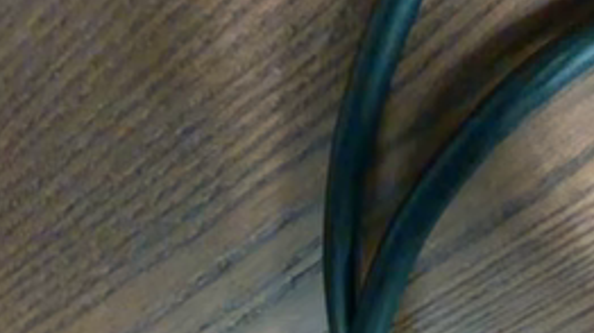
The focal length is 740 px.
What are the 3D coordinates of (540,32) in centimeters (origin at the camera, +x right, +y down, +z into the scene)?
(3.3, -1.8, 9.6)

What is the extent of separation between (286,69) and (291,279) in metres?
0.04

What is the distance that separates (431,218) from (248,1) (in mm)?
40

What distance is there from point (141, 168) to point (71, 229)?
0.062ft

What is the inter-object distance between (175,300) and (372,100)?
0.171 ft

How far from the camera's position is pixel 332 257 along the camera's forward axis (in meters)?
0.11

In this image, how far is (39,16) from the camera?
0.12 m

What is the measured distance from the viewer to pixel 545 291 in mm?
110

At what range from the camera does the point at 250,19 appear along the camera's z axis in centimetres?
10.6

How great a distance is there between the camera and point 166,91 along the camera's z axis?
0.373 ft

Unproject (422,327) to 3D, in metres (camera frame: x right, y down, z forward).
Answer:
(0.021, 0.026, 0.118)

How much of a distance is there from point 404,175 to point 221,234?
3.2cm

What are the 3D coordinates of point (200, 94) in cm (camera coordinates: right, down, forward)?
(-1.4, -1.1, 11.3)

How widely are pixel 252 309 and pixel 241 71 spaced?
0.04 meters

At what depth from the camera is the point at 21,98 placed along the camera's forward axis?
0.12 meters

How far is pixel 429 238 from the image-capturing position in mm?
111

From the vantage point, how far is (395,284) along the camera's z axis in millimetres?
109

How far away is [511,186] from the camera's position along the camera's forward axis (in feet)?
0.34
